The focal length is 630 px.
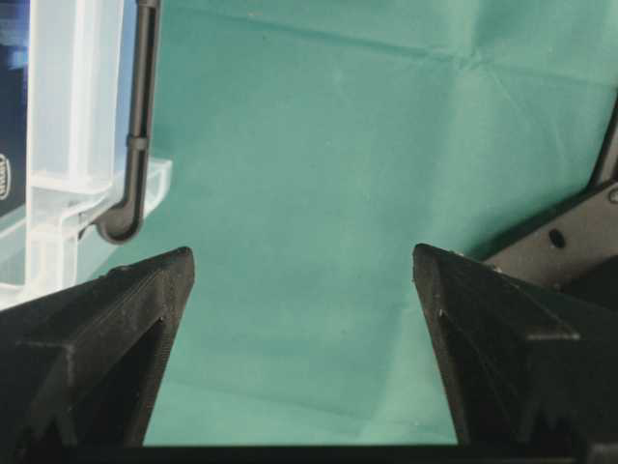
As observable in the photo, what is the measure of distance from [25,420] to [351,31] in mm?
317

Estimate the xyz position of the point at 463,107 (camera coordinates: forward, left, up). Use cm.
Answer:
(36.6, -9.2, 7.7)

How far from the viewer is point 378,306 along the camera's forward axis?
40.9cm

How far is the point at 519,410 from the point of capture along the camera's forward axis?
0.336ft

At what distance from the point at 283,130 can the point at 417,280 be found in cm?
23.7

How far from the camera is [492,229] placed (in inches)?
15.27

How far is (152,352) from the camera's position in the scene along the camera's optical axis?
13.1cm

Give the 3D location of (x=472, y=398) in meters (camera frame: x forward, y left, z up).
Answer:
(0.124, -0.033, -0.031)

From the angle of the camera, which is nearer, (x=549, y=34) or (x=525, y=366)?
(x=525, y=366)

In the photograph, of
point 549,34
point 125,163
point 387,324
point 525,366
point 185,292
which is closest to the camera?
point 525,366

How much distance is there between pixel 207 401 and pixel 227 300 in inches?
3.13

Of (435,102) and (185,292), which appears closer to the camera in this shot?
(185,292)

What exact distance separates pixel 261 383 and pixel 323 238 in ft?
0.372

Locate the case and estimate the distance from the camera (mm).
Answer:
[72,116], 211 mm

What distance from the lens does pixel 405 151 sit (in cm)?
37.6

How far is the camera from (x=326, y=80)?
0.366 metres

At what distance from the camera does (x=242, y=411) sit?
17.31 inches

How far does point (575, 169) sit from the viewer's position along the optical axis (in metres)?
0.373
